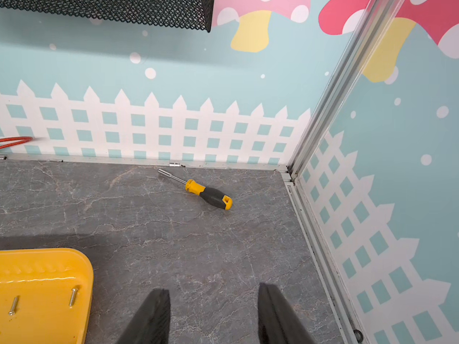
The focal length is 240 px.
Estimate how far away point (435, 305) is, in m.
0.347
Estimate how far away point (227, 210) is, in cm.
54.5
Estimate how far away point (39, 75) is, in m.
0.475
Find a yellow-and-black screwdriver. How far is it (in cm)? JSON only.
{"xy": [213, 196], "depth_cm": 53.1}
